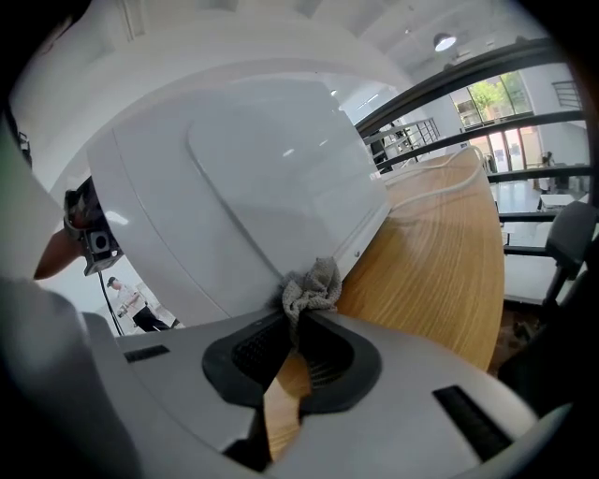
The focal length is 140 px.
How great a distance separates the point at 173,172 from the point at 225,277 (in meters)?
0.081

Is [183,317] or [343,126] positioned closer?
[183,317]

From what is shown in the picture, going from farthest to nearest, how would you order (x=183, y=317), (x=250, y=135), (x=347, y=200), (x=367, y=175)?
(x=367, y=175)
(x=347, y=200)
(x=250, y=135)
(x=183, y=317)

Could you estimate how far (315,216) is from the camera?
0.131 m

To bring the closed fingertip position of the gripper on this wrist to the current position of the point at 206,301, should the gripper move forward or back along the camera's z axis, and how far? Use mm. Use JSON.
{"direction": "back", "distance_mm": 24}

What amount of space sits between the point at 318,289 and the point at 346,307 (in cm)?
5.6

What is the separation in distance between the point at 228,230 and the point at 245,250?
0.060ft

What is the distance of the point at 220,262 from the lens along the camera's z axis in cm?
8.9

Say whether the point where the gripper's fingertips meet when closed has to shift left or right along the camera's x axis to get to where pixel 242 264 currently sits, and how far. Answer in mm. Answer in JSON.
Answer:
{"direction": "left", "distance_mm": 33}

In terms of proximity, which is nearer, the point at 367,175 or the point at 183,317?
the point at 183,317

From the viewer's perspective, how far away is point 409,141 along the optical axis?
2.102 meters

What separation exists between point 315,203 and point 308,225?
0.078 feet

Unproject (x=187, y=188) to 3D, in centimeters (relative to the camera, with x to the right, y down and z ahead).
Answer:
(-7.4, -3.3, 7.8)

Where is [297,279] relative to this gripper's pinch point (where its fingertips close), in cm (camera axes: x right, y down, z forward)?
(0.6, -1.6, 1.8)

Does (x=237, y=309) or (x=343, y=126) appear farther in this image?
(x=343, y=126)

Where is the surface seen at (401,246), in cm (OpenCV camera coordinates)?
(13.2, 1.1, 16.0)

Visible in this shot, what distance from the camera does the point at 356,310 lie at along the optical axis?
0.128m

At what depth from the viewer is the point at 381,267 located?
15.5cm

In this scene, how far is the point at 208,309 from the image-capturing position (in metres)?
0.083

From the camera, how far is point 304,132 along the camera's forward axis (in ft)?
0.421

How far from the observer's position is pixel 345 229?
15.2 cm

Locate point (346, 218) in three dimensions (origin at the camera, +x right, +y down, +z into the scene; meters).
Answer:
(0.054, -0.022, 0.153)

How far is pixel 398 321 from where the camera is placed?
0.302ft

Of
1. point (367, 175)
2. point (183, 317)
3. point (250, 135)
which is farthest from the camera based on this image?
point (367, 175)

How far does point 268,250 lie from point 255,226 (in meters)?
0.020

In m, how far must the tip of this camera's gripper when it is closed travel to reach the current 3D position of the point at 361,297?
0.080

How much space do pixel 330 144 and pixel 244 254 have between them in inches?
5.98
